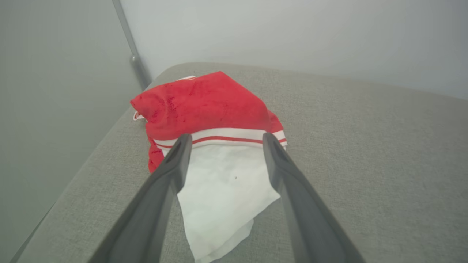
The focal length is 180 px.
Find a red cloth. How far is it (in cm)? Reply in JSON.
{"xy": [205, 102], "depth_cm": 18.3}
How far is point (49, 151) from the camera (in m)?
0.405
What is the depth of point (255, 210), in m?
0.182
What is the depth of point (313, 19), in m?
0.476
